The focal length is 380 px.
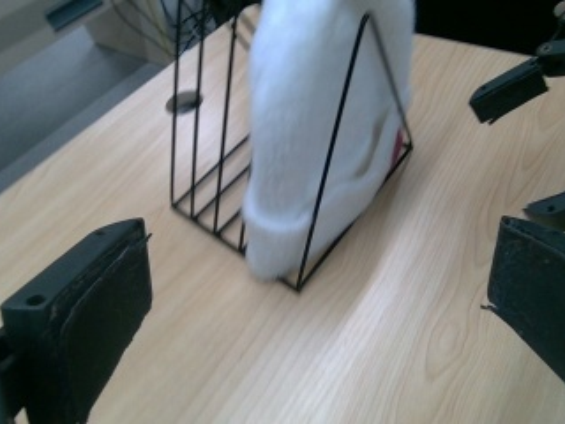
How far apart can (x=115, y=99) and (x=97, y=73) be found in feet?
0.835

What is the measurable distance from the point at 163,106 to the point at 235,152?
140mm

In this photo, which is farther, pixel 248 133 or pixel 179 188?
pixel 248 133

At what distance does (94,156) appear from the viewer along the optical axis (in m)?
0.445

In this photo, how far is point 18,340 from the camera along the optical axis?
2.29 inches

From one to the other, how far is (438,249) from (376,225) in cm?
5.4

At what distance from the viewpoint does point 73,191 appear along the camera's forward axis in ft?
1.360

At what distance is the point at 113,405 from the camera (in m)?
0.274

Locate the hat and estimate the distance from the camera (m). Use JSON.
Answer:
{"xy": [318, 113], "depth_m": 0.235}

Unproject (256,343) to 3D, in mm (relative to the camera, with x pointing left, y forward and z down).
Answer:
(19, 288, 99)

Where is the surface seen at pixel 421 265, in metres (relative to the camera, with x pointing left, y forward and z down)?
(-0.111, 0.308, 0.043)

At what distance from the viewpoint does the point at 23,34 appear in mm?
1178

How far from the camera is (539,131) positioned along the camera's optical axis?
14.78 inches

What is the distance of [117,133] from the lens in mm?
465

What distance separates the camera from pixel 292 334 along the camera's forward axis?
0.288 m

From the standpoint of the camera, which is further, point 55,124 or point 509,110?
point 55,124

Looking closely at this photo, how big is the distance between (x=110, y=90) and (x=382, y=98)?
5.232 ft

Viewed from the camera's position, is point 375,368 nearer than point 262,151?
No
